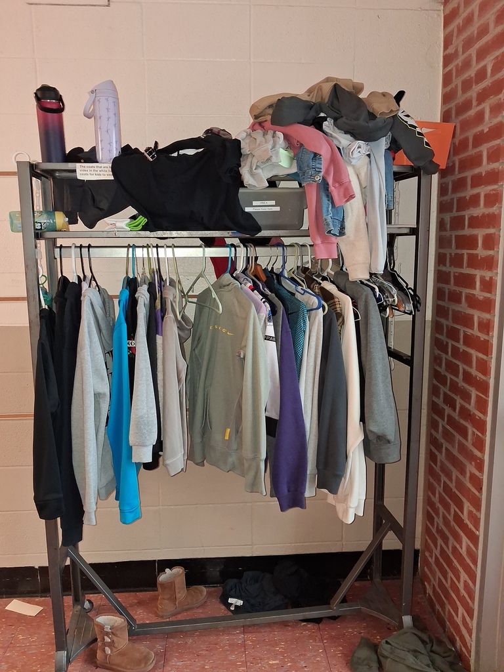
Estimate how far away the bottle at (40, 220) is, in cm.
174.9
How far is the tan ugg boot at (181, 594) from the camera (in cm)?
224.9
